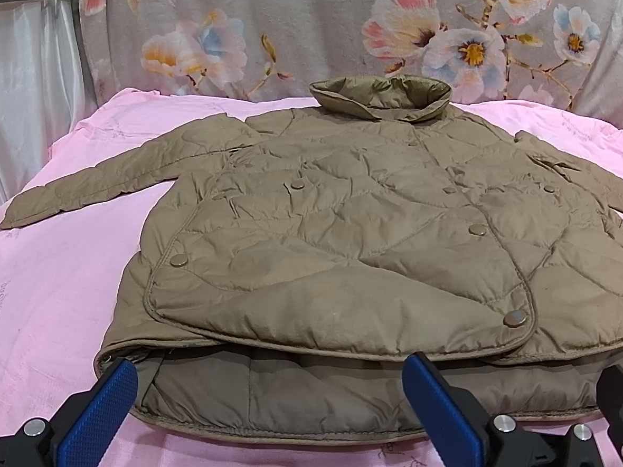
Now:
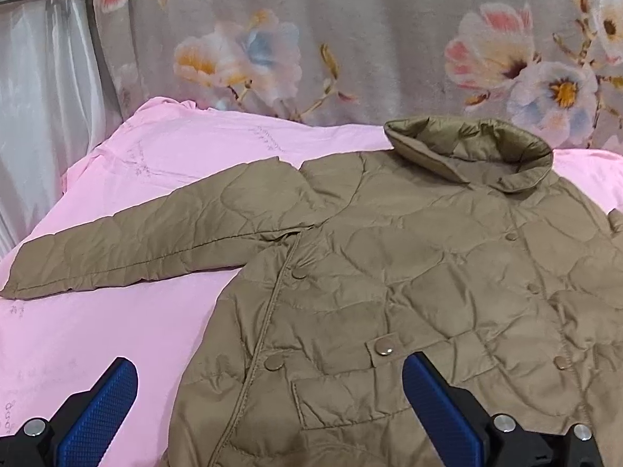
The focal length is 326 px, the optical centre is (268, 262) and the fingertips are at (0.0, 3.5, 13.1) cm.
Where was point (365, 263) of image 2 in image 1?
[287, 154]
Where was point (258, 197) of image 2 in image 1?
[210, 133]
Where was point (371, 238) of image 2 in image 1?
[294, 147]
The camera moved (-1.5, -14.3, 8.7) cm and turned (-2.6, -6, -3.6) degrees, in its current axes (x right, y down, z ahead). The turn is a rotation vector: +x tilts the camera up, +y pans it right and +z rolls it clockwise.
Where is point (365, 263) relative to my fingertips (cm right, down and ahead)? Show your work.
In image 1: (287, 154)
Lens distortion: small
Corrected for the turn = (287, 154) rotated by (2.6, 6, 3.6) degrees = (330, 138)
Disparity in y = 138 - 263 = -125 px
Pixels from centre = 138 - 262 = -124 px
Depth = (focal length * move down - pixels from centre * move ahead) / disparity = (326 * (-14.3) - (-124) * 8.7) / (-125) = (-4661.8 - (-1078.8)) / (-125) = -3583 / (-125) = 28.7 cm
Right of the camera ~ 8.8 cm
Down from the camera ~ 0.1 cm
Offset = (right, down, depth) - fingertips = (8.8, 0.1, 28.7) - (0.0, 3.5, 13.1) = (8.8, -3.4, 15.6) cm
Between the fingers? no
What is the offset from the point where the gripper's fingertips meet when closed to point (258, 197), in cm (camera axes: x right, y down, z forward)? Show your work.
In image 1: (210, 133)
Lens distortion: too large to triangulate
Depth by eye ~ 36.6 cm
Right of the camera ~ -1.1 cm
Down from the camera ~ -7.5 cm
Offset = (right, down, depth) - fingertips = (-1.1, -7.5, 36.6) - (0.0, 3.5, 13.1) = (-1.1, -11.0, 23.5) cm
Between the fingers? no
